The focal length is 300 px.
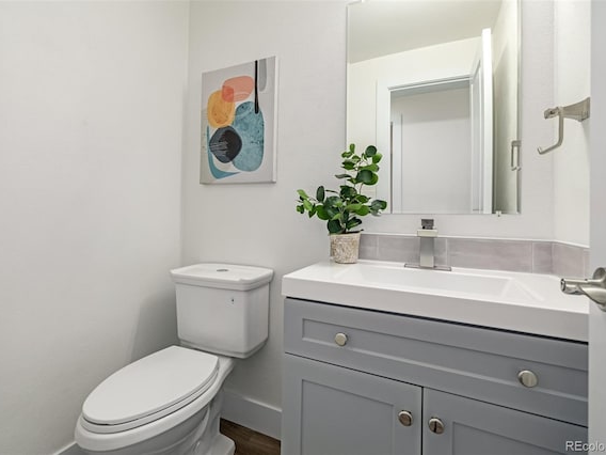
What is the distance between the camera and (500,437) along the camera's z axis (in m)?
0.68

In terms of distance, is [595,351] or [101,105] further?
[101,105]

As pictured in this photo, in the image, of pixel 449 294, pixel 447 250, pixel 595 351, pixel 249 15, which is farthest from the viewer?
pixel 249 15

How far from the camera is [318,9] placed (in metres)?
1.35

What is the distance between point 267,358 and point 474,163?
1.24 metres

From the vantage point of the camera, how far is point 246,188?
1.49 meters

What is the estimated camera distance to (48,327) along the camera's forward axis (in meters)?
1.08

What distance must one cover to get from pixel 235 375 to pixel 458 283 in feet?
3.78

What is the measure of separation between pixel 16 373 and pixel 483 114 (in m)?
1.91

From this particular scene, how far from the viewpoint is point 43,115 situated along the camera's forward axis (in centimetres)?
105

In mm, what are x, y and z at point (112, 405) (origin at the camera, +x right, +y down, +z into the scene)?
(-575, 535, 884)

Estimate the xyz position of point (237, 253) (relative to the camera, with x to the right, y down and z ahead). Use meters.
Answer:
(-0.34, 0.13, 1.51)

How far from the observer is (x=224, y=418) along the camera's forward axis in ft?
5.02

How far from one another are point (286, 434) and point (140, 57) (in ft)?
5.53

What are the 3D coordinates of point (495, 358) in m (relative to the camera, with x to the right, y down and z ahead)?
(0.44, 0.30, 0.69)

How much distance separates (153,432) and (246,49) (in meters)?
1.63

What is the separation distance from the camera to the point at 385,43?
127cm

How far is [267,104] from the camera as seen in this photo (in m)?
1.42

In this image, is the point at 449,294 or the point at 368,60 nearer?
the point at 449,294

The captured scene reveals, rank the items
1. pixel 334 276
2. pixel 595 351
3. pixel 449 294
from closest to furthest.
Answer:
pixel 595 351
pixel 449 294
pixel 334 276

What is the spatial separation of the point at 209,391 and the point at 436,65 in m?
1.48

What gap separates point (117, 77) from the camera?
129 cm
